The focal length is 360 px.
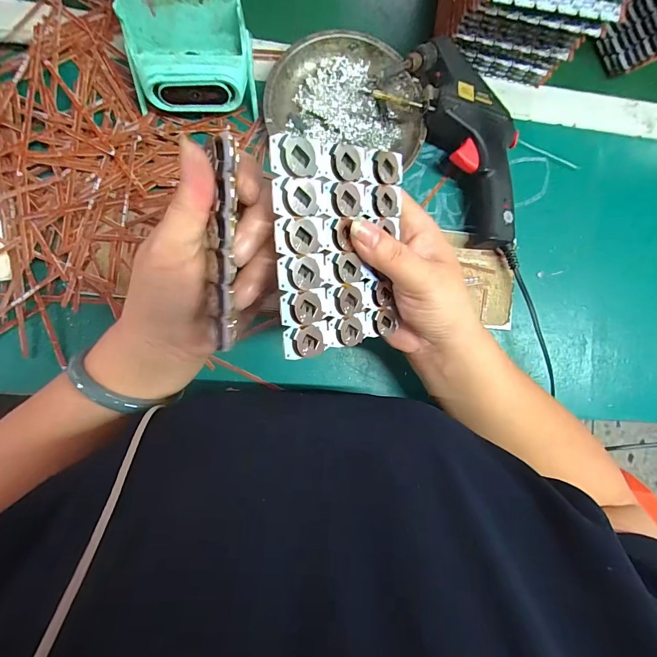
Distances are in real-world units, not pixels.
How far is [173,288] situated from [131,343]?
0.167 ft

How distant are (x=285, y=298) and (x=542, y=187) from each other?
33.0 centimetres

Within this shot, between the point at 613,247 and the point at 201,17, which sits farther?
the point at 613,247

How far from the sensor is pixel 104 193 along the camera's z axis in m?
0.29

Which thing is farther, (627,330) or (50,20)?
(627,330)

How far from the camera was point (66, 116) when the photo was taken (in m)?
0.30

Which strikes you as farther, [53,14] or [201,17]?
[53,14]

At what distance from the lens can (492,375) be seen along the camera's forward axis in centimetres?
25.8

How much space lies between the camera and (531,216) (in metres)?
0.36

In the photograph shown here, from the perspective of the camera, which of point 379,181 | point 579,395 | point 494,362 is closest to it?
point 379,181

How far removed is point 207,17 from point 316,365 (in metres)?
0.29

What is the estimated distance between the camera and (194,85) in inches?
11.02

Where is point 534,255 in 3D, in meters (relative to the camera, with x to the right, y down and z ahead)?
(0.207, -0.073, 0.357)

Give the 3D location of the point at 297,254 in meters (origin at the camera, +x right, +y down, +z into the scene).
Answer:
(-0.015, -0.036, 0.174)

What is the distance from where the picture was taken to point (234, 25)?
27.8 centimetres

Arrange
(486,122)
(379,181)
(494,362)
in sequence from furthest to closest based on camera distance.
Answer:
(486,122) → (494,362) → (379,181)

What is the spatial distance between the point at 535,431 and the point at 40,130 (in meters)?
0.46

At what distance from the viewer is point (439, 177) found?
0.35m

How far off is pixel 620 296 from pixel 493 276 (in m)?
0.15

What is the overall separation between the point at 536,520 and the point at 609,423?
1406 millimetres

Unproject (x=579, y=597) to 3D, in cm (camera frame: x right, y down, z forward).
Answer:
(10.0, 10.7, 14.2)

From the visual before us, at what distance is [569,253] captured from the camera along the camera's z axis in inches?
14.23

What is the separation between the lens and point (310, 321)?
18.4 cm
